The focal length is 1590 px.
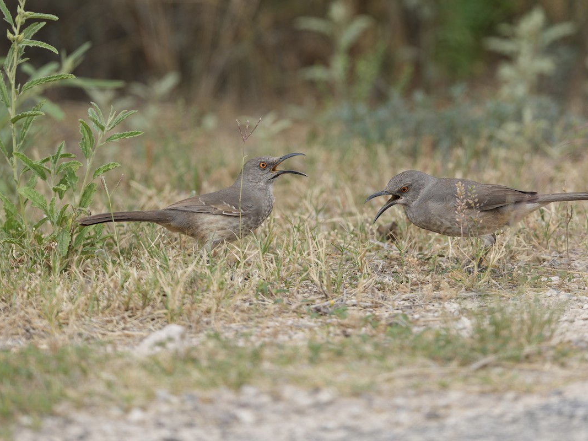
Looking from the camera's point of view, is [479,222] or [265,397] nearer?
[265,397]

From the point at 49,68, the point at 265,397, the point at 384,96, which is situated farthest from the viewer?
the point at 384,96

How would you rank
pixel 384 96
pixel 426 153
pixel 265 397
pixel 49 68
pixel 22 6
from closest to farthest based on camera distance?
1. pixel 265 397
2. pixel 22 6
3. pixel 49 68
4. pixel 426 153
5. pixel 384 96

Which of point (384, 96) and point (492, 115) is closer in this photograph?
point (492, 115)

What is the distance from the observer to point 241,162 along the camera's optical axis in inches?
676

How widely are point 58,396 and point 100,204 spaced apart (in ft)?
23.7

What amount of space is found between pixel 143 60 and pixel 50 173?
1665cm

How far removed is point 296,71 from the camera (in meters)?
25.7

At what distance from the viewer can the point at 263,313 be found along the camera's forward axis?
904cm

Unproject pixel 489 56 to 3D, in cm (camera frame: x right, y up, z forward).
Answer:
(325, 273, 2643)

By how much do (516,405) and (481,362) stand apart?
0.68 m

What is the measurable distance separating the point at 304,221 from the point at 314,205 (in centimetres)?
149

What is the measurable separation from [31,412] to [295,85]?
19.2 meters

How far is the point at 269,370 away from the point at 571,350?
1.55 metres

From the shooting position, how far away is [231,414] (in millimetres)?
6618

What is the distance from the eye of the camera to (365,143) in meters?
17.8

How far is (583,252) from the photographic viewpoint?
11666 millimetres

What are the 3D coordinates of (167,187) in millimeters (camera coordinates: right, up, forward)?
(-1147, 303, 14433)

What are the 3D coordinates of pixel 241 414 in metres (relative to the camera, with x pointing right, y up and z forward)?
(-0.22, -0.81, 6.60)

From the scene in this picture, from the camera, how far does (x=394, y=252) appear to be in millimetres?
11483

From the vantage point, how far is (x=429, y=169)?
15.5 meters

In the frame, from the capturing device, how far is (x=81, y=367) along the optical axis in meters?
7.23

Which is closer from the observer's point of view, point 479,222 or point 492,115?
point 479,222
